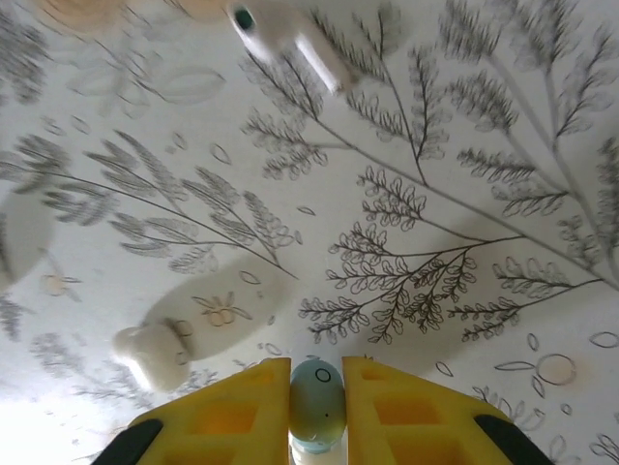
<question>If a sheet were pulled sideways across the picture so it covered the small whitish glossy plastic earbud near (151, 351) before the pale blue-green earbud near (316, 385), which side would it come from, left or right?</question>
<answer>left</answer>
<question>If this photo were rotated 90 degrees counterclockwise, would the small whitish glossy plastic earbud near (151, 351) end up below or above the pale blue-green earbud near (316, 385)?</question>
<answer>below</answer>
